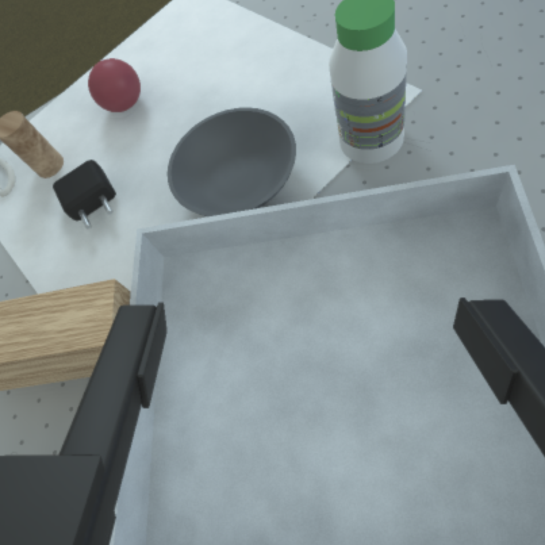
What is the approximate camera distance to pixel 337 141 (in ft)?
1.10

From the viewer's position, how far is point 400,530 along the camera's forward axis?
0.23 metres

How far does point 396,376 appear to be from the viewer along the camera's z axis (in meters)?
0.26

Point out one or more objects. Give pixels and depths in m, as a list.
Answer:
- bowl (231, 161): 0.343 m
- plug (84, 191): 0.339 m
- tray (348, 425): 0.253 m
- cylinder (29, 144): 0.351 m
- ball (114, 85): 0.363 m
- block (30, 337): 0.261 m

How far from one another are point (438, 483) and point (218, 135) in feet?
0.85

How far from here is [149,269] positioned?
296 mm

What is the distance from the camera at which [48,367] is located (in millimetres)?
273

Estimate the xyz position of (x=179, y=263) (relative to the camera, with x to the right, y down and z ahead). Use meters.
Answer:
(-0.064, -0.007, 0.317)

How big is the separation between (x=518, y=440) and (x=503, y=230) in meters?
0.11

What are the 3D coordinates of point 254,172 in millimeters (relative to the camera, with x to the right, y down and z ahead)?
(-13, -72, 334)

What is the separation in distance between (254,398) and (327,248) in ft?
0.33

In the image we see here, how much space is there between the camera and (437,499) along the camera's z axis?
23.1 centimetres

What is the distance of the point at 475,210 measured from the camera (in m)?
0.29

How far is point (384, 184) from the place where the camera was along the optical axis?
12.34 inches

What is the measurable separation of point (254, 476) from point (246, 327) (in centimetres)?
8.1
